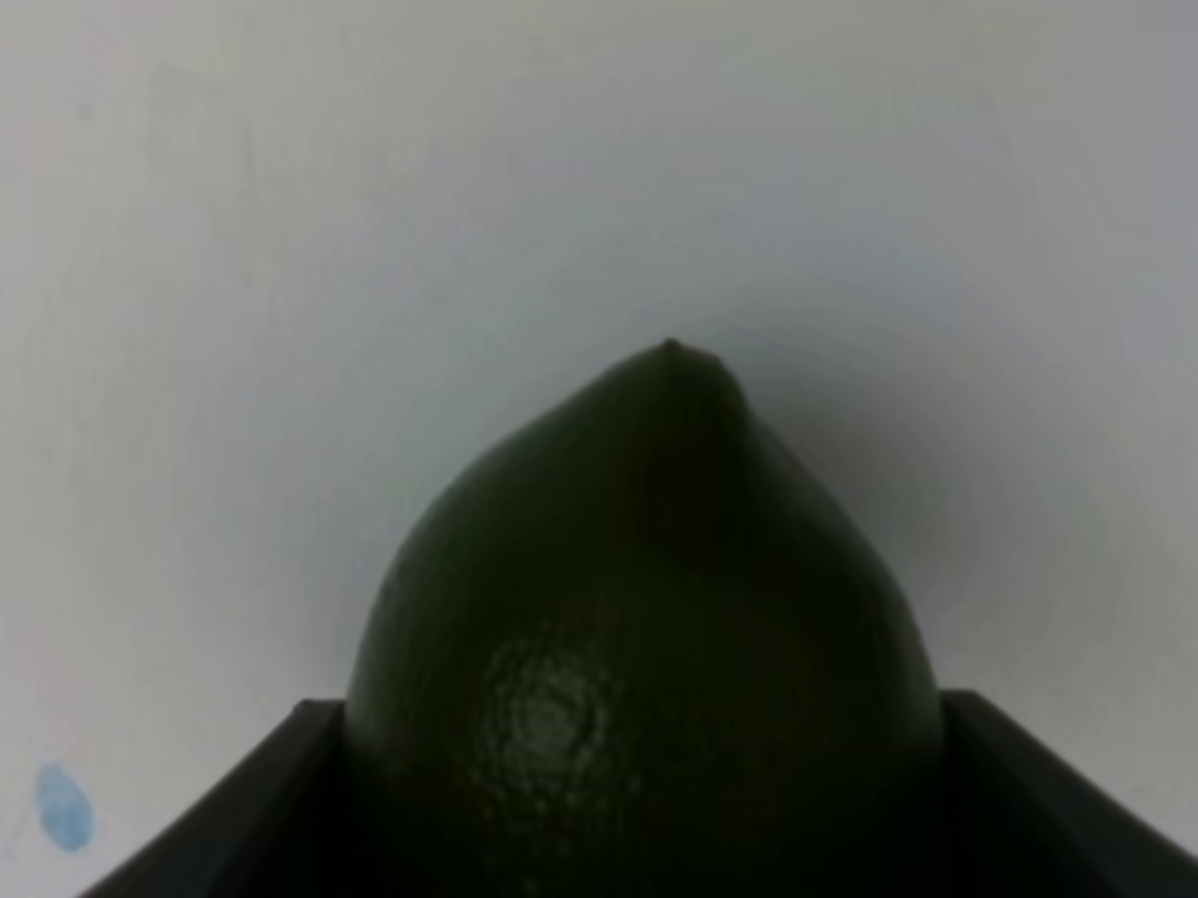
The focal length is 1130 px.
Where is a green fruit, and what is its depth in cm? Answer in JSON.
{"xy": [642, 678], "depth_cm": 8.6}
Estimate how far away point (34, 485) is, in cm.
15.2
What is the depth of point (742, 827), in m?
0.09
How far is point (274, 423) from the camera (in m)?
0.15
